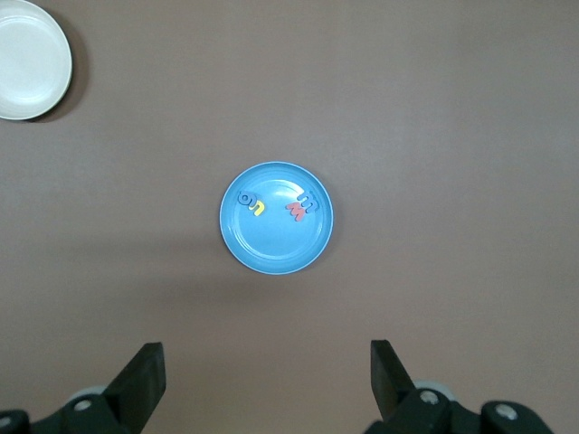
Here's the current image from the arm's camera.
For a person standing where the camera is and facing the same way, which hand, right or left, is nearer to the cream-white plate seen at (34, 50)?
left
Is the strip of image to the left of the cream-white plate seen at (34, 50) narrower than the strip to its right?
yes
